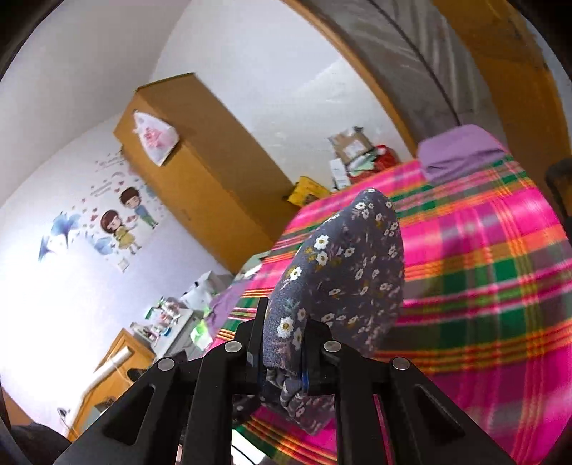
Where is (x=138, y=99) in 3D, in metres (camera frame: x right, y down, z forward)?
(-0.985, -0.984, 0.982)

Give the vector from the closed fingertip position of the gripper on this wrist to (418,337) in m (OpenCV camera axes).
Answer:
(0.162, 0.076, 0.089)

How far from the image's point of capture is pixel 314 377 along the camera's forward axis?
0.221ft

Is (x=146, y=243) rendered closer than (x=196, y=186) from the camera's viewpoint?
No

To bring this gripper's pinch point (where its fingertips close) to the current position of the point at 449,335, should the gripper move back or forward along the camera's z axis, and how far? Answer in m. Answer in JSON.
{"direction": "forward", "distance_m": 0.058}

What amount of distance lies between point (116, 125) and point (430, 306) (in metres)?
2.597

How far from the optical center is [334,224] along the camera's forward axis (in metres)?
0.116

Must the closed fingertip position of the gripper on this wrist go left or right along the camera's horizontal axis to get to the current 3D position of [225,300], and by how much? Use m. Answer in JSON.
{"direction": "left", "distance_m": 0.257}

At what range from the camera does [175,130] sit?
1114mm

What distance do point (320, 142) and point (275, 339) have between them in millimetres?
1575

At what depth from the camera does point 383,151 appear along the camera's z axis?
1.157 metres

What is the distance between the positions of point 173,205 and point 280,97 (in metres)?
1.113

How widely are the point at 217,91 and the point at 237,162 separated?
2.325ft

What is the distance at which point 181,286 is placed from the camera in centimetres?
177.5

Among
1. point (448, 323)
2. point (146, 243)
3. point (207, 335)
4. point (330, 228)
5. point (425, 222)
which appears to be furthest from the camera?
point (146, 243)

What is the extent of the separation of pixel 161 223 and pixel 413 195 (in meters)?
1.954

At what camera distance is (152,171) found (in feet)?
4.354

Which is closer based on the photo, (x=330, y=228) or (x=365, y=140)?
(x=330, y=228)

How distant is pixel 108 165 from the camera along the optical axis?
1.466m

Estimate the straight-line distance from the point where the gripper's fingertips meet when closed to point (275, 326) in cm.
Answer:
4.5

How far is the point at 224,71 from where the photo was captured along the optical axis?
126.0cm

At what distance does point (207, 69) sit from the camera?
1.270 meters

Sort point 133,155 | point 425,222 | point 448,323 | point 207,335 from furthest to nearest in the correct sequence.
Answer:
1. point 133,155
2. point 207,335
3. point 425,222
4. point 448,323

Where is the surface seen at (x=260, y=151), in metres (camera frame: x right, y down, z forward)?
(-0.199, -0.748, 1.637)

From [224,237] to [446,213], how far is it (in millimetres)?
1455

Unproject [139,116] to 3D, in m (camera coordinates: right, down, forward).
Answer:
(-0.965, -0.857, 1.032)

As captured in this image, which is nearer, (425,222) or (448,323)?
(448,323)
